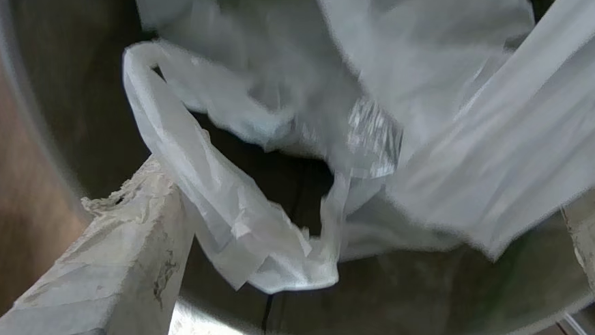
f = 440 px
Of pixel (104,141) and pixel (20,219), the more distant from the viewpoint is pixel (20,219).
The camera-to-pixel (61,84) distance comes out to 4.7 in.
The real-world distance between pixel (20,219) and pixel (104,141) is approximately 15.7 in.
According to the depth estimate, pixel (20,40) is 4.5 in from the camera.
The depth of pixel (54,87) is 4.6 in.
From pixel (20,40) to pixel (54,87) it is 0.5 in.
